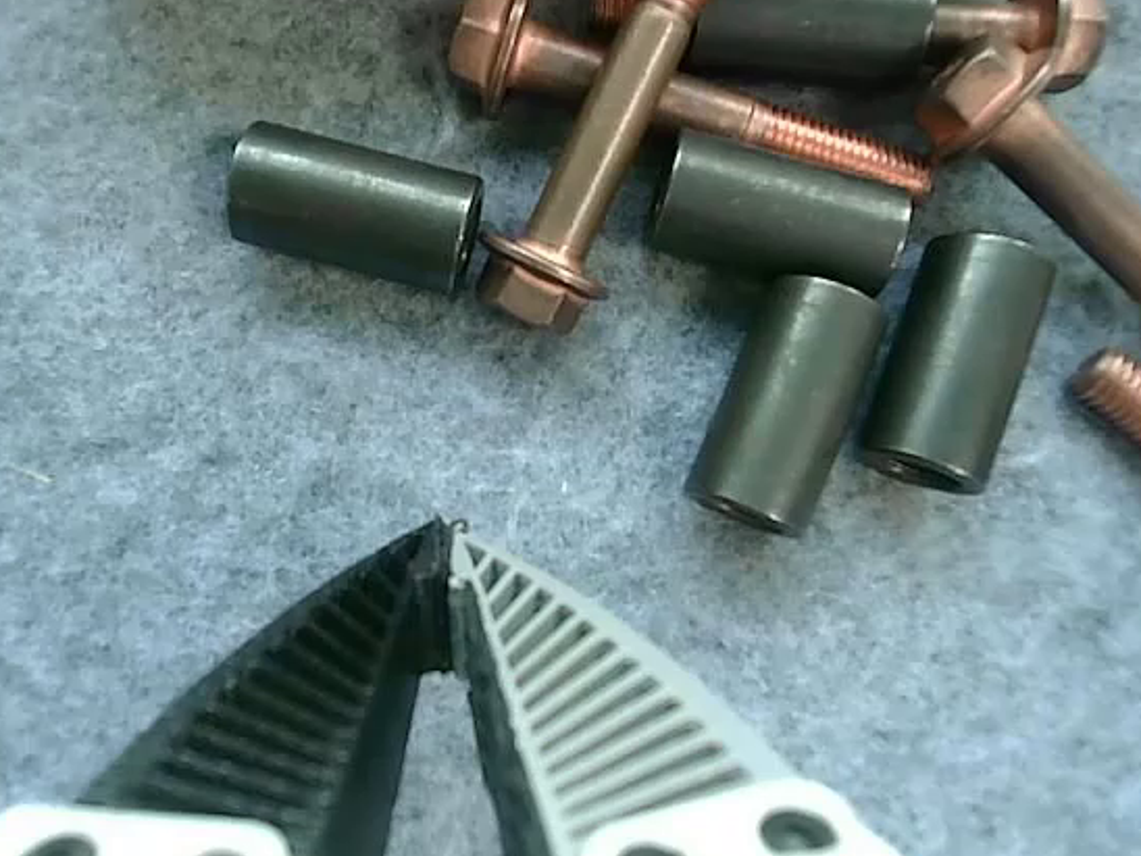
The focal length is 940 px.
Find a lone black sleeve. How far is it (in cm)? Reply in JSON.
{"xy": [355, 209], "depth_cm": 12.8}
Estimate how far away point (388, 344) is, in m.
0.141
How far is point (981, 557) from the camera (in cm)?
13.7
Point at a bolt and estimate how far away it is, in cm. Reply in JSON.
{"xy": [615, 111], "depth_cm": 12.8}
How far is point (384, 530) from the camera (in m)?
0.138
